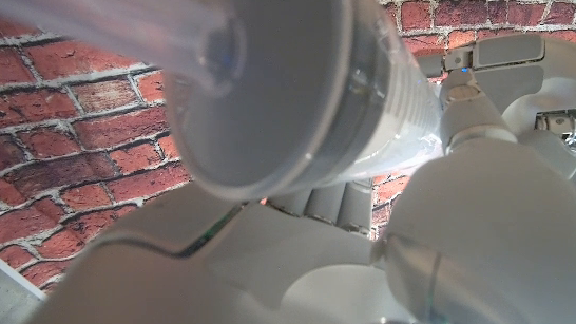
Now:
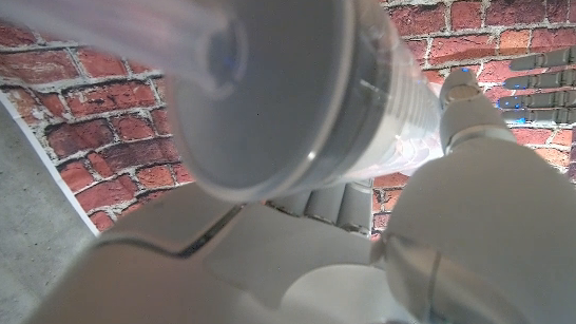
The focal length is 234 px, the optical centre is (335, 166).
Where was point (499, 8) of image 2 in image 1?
[446, 10]
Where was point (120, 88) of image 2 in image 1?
[27, 97]
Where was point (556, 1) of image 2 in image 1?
[496, 3]
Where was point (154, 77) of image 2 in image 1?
[72, 84]
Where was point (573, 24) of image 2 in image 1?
[512, 25]
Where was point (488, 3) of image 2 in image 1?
[436, 4]
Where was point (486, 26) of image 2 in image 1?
[435, 27]
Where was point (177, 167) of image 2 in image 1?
[113, 184]
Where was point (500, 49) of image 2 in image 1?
[449, 49]
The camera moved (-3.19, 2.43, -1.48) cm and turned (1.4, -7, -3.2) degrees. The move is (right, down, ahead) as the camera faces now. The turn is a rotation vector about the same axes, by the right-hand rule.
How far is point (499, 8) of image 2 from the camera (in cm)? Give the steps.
Same point in image 1: (446, 10)
Lens distortion: small, but non-square pixels can throw off triangulation
Estimated depth ≈ 59.3 cm
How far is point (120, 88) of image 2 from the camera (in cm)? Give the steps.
Same point in image 1: (27, 97)
Lens distortion: small
With the camera's turn undone = (27, 97) rotated by (-1.4, 7, 3.2) degrees = (100, 98)
Parallax in x = 100 − 120 = -20 px
Pixels from centre = 100 − 335 = -235 px
Depth = (focal length × move right − pixels from centre × move ahead) ÷ parallax = (234 × (-3.19) − (-235) × (-1.48)) ÷ (-20) = (-746.46 − 347.8) ÷ (-20) = -1094.26 ÷ (-20) = 54.7 cm
